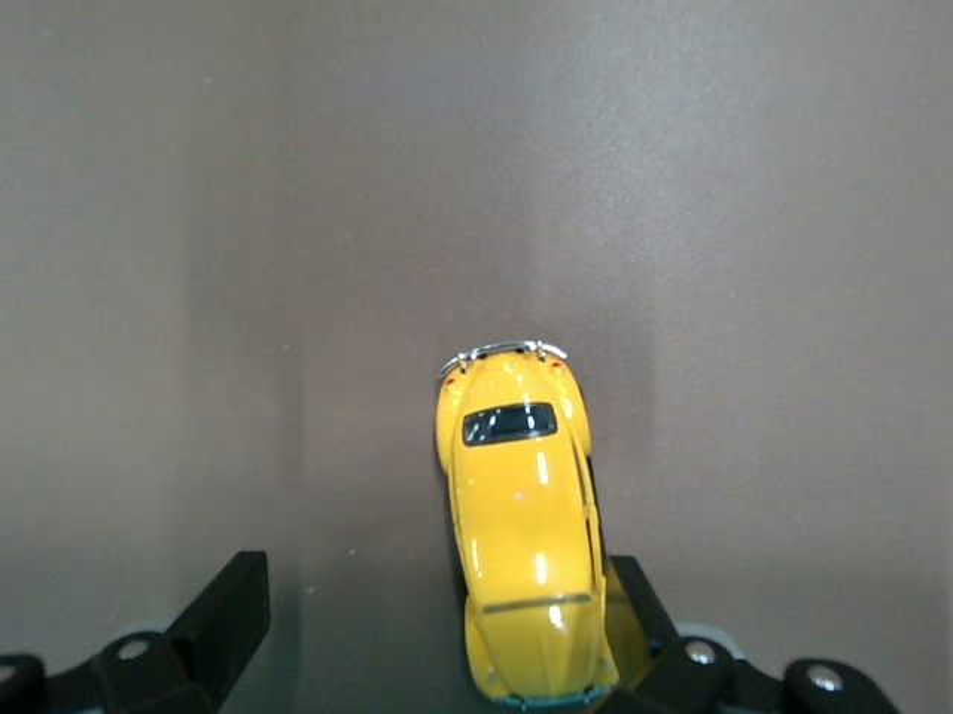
Query: To point my fingers straight at the yellow beetle car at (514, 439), up or down in my image? Answer in JSON.
Result: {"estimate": "up"}
Query: Give the lateral move that would center the gripper on the yellow beetle car. In cm, please. No need to be exact. Answer in JSON. Count right as positive.
Result: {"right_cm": 2}
